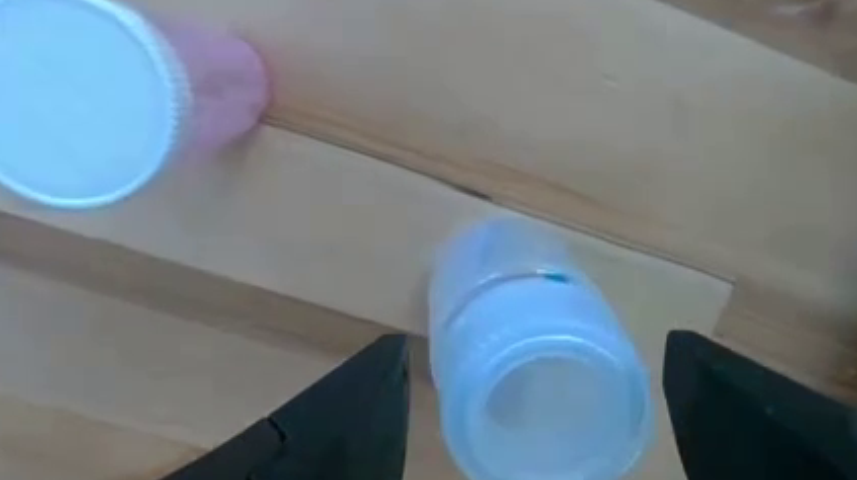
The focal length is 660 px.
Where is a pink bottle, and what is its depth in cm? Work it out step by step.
Location: (96, 92)
Opposite edges: (65, 208), (126, 6)
Span in pixels = sqrt((126 - 65)^2 + (208 - 6)^2) = 211 px
Actual span ≈ 2.6 cm
Depth = focal length * actual span / span in pixels = 660 * 2.6 / 211 = 8.1 cm
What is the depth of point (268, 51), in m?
0.138
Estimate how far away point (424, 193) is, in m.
0.150
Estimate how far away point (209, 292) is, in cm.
15.1
